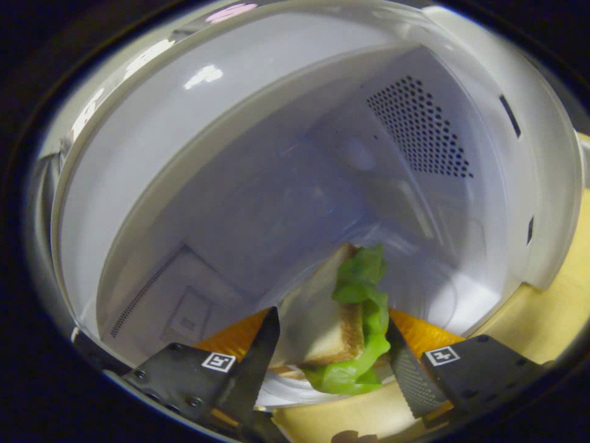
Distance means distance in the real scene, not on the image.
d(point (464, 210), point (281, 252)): 23.7 cm
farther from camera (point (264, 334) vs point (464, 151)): point (264, 334)
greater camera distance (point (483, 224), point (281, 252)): point (281, 252)
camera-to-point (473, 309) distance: 9.0 cm
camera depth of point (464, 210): 7.7 cm
